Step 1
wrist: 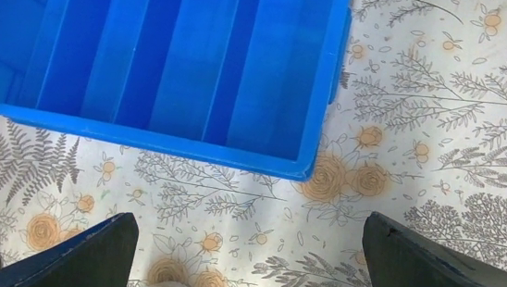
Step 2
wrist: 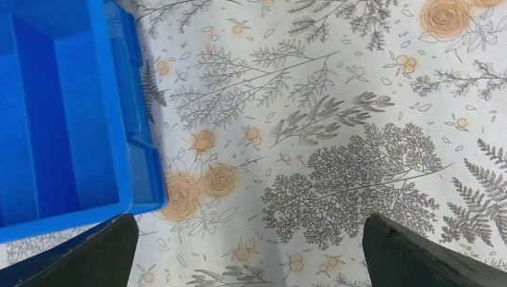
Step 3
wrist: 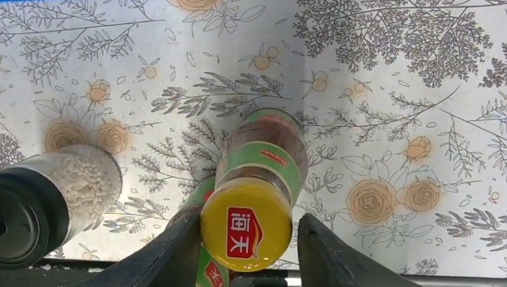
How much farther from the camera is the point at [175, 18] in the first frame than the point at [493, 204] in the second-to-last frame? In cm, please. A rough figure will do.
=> 10 centimetres
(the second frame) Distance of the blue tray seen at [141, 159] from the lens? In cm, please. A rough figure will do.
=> 32 centimetres
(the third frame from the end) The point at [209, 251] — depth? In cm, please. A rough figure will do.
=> 37 centimetres
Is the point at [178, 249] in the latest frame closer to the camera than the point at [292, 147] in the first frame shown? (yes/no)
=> Yes
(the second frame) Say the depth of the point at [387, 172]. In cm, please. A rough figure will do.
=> 34 centimetres
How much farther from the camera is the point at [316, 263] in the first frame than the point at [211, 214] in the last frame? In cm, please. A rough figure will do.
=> 21 centimetres
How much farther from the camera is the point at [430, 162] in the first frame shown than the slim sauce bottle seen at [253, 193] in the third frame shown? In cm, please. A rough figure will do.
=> 21 centimetres
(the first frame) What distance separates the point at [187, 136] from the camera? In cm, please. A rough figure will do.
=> 39 centimetres
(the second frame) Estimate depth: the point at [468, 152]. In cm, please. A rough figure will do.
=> 33 centimetres
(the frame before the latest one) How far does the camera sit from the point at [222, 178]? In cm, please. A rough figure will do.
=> 36 centimetres
